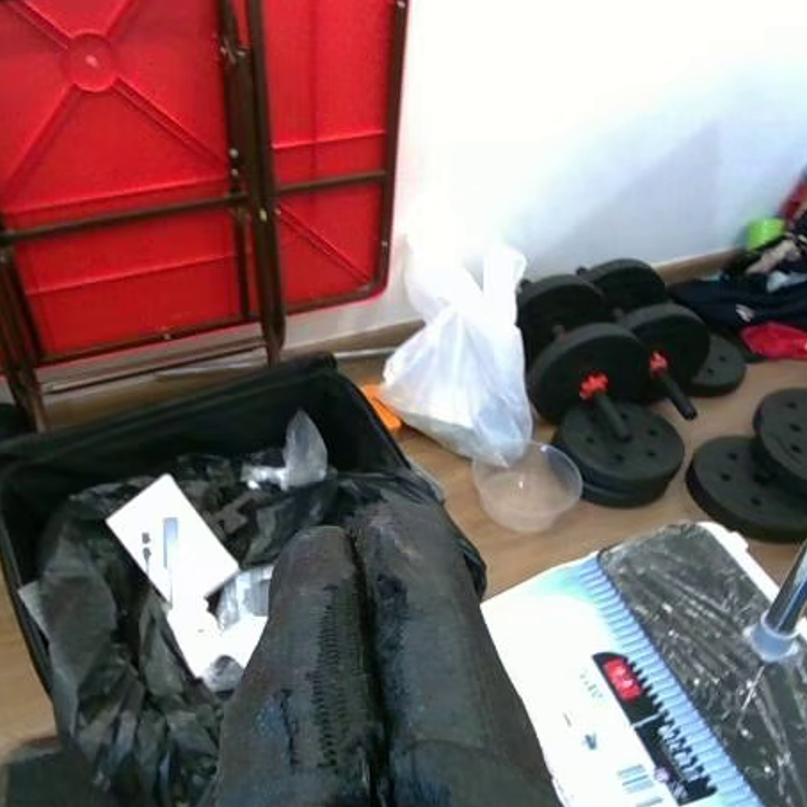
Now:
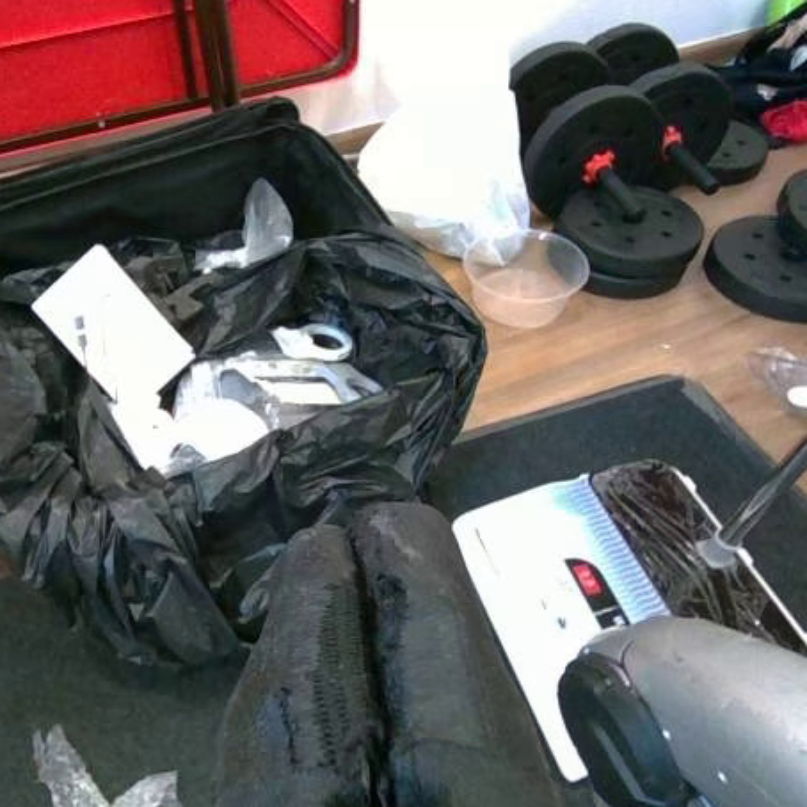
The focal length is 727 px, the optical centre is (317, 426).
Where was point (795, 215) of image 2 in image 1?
[765, 444]
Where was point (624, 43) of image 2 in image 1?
[618, 275]
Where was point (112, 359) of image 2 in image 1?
[170, 571]
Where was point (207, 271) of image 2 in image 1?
[251, 484]
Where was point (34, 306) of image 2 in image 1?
[109, 521]
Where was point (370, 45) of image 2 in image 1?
[396, 268]
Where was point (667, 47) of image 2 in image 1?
[654, 281]
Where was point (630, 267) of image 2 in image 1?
[619, 483]
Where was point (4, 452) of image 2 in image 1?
[85, 669]
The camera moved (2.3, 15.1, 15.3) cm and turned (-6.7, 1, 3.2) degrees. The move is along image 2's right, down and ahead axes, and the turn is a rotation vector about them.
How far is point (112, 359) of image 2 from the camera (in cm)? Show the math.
Match in image 1: (170, 571)
Lens distortion: small
Corrected for the turn = (170, 571) rotated by (6.7, -1, -3.2) degrees = (165, 493)
Parallax in y = 493 − 359 = 134 px
Pixels from centre = 493 − 426 = 67 px
Depth = (focal length × move down − pixels from centre × move ahead) ÷ parallax = (727 × 15.1 − 67 × 15.3) ÷ 134 = (10977.7 − 1025.1) ÷ 134 = 9952.6 ÷ 134 = 74.3 cm
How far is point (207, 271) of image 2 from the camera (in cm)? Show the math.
Match in image 1: (251, 484)
Lens distortion: small
Corrected for the turn = (251, 484) rotated by (6.7, -1, -3.2) degrees = (239, 403)
Parallax in y = 403 − 271 = 132 px
Pixels from centre = 403 − 426 = -23 px
Depth = (focal length × move down − pixels from centre × move ahead) ÷ parallax = (727 × 15.1 − (-23) × 15.3) ÷ 132 = (10977.7 − (-351.9)) ÷ 132 = 11329.6 ÷ 132 = 85.8 cm
